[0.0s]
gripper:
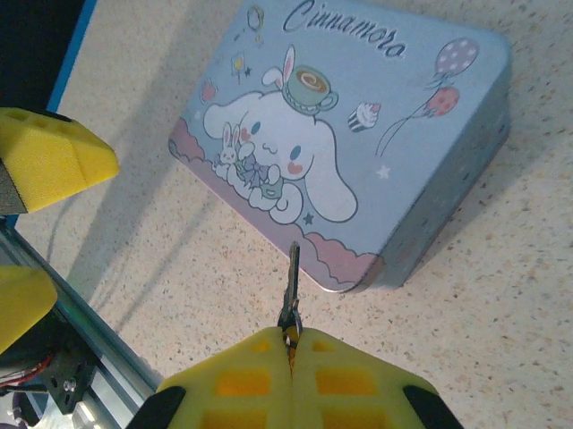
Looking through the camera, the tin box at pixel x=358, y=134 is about 0.164 m away.
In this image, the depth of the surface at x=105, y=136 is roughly 0.457 m.
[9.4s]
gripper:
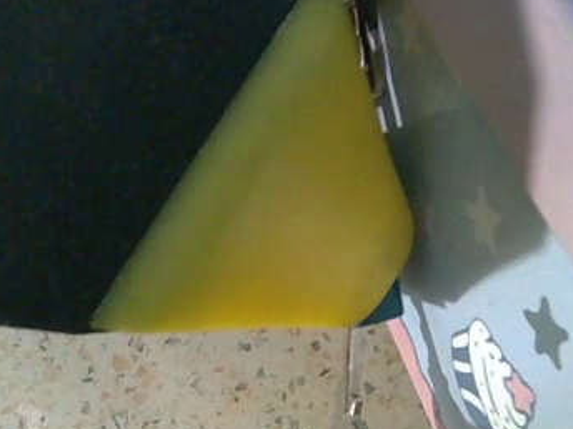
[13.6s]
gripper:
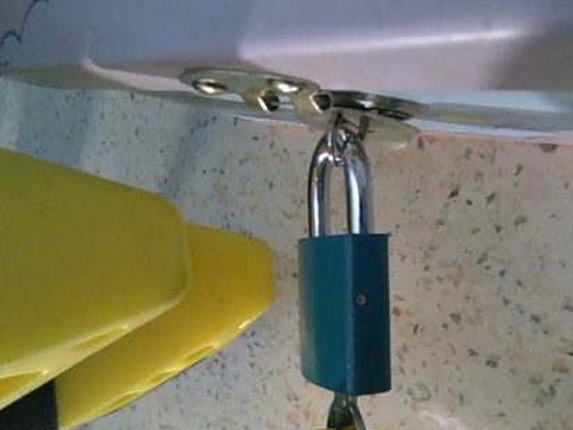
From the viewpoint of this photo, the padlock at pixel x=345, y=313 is 0.081 m away.
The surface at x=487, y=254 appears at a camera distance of 0.113 m.
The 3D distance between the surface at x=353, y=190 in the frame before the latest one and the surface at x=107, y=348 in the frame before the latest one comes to 0.121 m.
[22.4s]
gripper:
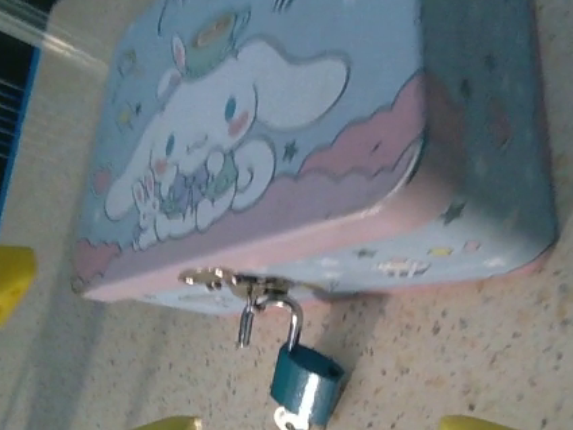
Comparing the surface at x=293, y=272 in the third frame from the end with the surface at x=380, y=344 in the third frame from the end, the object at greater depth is the surface at x=380, y=344 in the third frame from the end.
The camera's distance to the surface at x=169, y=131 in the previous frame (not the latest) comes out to 0.214 m.
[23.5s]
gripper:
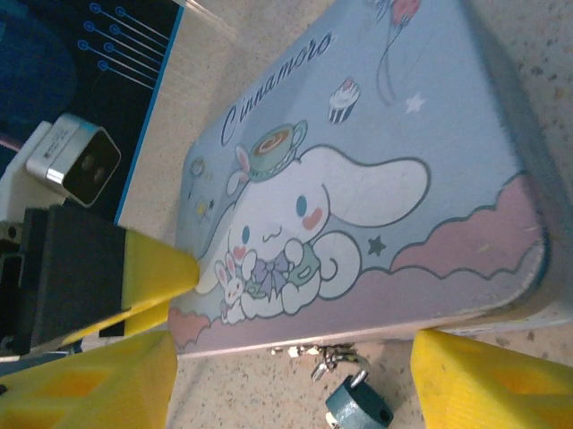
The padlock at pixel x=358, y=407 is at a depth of 0.151 m.
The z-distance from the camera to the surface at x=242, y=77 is 0.376 m.
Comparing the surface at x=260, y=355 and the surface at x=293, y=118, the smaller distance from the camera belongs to the surface at x=293, y=118.
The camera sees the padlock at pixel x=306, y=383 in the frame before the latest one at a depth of 0.183 m.
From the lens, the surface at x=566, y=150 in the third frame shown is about 0.102 m away.
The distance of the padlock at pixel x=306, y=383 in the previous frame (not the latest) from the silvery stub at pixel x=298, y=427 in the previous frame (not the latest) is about 0.026 m.
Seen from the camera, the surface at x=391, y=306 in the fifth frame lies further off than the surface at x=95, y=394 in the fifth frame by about 0.026 m.
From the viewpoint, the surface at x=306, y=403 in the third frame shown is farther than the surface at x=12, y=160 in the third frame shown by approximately 0.082 m.
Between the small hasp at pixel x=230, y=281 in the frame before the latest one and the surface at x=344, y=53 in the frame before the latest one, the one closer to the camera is the surface at x=344, y=53 in the frame before the latest one.
